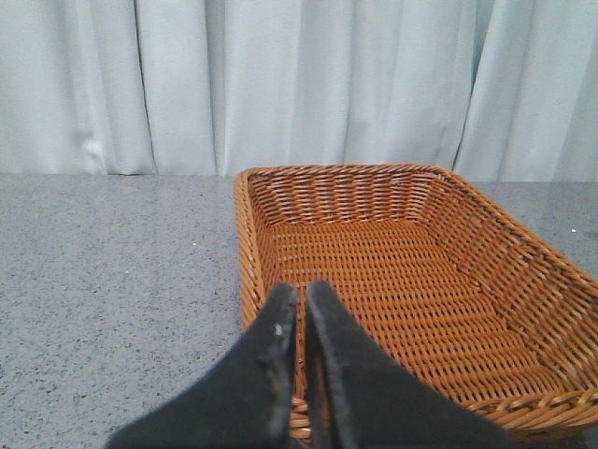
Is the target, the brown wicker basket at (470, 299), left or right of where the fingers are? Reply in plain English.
The answer is right.
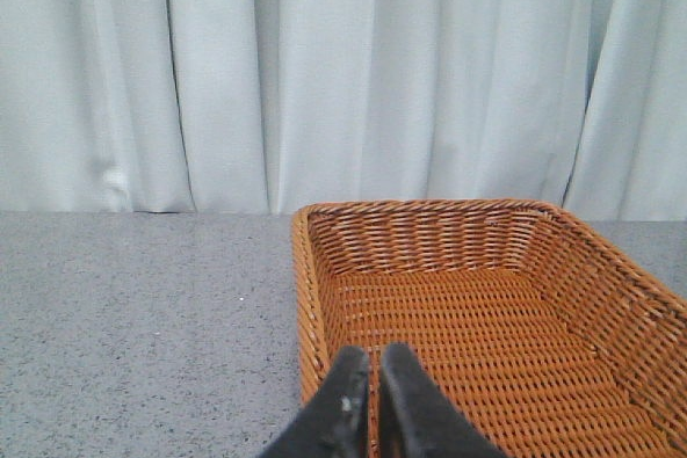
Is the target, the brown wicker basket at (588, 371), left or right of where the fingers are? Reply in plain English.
The answer is right.
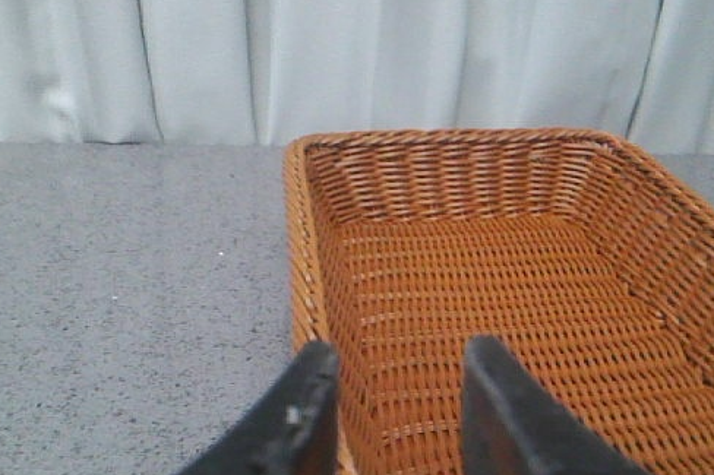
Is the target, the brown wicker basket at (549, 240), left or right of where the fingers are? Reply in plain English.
The answer is right.
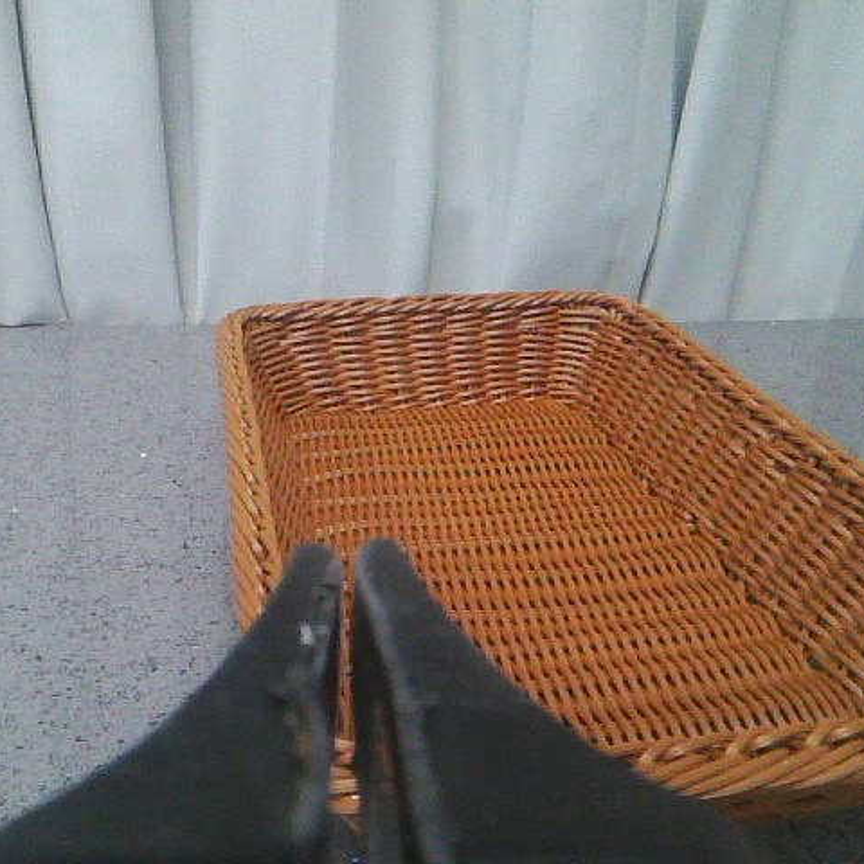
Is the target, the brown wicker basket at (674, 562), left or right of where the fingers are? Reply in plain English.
The answer is right.
